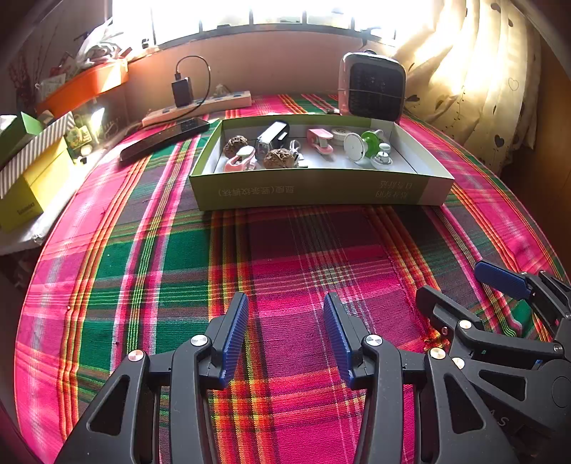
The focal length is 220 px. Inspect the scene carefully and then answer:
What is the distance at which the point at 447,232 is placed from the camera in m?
0.16

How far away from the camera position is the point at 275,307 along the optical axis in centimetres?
12.4

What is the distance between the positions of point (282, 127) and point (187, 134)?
166mm

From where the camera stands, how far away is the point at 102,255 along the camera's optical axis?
0.485 feet

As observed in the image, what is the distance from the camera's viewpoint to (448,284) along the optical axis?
0.13 m

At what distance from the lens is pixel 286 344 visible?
11.0 centimetres

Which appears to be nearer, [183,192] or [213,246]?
[213,246]

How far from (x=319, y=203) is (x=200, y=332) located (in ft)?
0.42

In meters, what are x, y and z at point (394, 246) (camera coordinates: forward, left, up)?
(0.152, -0.082, -0.003)

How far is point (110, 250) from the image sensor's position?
5.96 inches

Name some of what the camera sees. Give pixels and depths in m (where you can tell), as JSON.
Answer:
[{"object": "dark rectangular gadget", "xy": [271, 139], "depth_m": 0.211}, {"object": "power strip", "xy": [223, 104], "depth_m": 0.381}, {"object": "curtain", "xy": [475, 71]}, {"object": "plaid cloth", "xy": [286, 250], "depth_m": 0.151}, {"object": "dark phone", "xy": [164, 139], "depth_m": 0.275}, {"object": "small heater", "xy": [373, 87], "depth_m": 0.266}]

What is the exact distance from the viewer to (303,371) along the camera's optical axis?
0.327 ft

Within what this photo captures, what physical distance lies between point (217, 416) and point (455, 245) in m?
0.21

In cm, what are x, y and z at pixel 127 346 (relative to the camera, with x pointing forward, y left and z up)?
(10.1, 10.1, -6.6)

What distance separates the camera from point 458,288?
0.13 metres

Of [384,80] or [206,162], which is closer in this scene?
[206,162]

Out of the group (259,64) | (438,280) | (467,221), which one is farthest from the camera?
(259,64)

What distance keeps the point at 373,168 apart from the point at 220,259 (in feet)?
0.60
